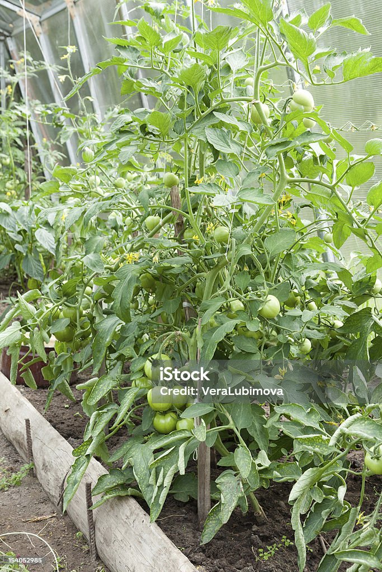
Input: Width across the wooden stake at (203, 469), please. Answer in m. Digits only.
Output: 0.03
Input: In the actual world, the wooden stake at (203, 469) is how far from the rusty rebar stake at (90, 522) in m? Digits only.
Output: 0.40
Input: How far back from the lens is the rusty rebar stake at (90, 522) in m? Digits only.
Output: 2.42
